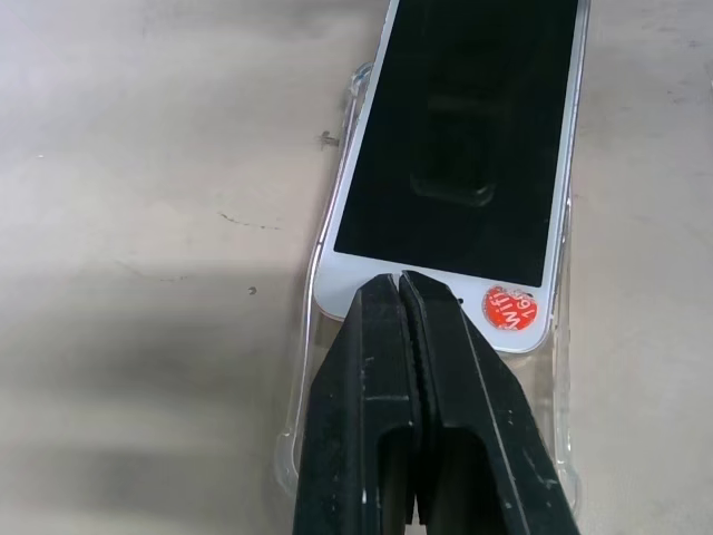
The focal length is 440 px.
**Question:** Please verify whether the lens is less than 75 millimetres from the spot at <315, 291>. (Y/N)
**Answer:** N

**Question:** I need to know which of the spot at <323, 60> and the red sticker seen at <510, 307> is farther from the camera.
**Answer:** spot at <323, 60>

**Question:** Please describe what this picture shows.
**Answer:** The picture shows a dark gripper in front of a white-framed smartphone with a dark screen and a round sticker, which lies over a clear plastic case or tray on a pale, marked surface.

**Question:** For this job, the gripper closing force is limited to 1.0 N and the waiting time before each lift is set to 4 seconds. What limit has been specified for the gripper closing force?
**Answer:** The gripper closing force is limited to 1.0 N.

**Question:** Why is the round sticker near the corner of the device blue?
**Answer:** The round sticker is not blue; it is red with white lettering.

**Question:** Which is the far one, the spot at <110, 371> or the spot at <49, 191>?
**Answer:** spot at <49, 191>

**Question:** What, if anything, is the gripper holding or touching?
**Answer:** The gripper's jaws are closed with nothing visible between them, and their tips overlap the lower edge of the phone in view, although whether they are touching it is unclear.

